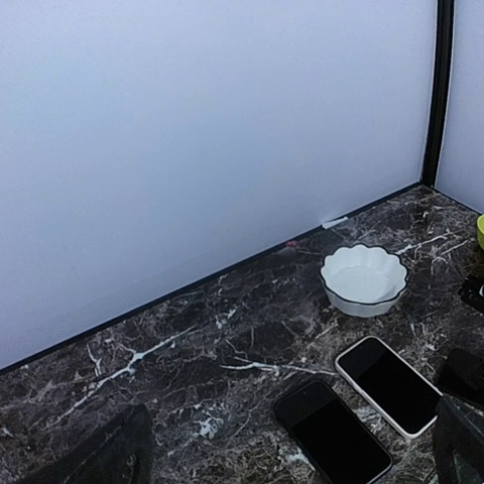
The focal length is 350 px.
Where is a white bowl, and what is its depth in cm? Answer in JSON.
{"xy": [365, 277], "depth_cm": 56.0}
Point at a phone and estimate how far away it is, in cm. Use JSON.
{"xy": [329, 433], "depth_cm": 35.8}
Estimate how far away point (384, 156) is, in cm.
75.5
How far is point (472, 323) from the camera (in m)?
0.478
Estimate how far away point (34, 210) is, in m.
0.392
